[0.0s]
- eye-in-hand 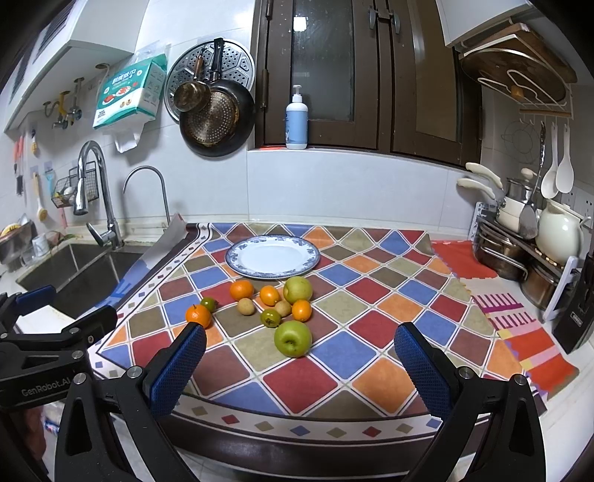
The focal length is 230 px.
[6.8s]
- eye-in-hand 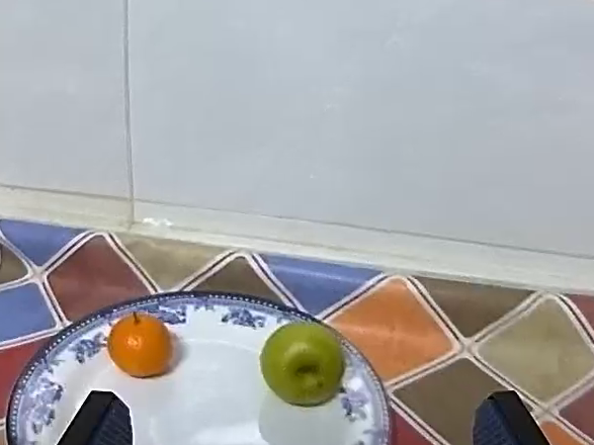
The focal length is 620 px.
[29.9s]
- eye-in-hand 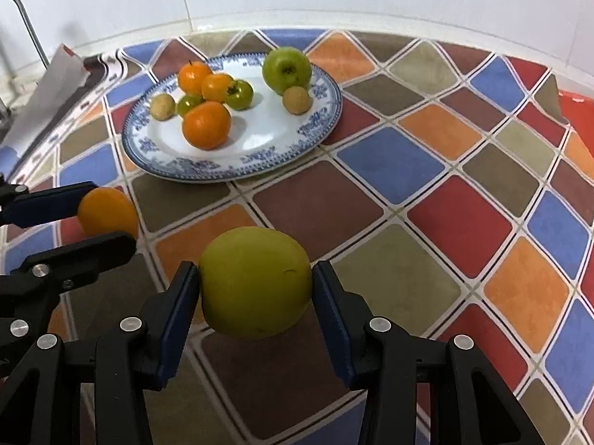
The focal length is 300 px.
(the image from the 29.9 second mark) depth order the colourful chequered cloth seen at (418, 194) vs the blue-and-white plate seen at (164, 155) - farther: blue-and-white plate
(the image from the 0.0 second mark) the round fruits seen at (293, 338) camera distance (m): 0.27
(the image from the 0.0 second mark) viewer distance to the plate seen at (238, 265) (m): 0.48
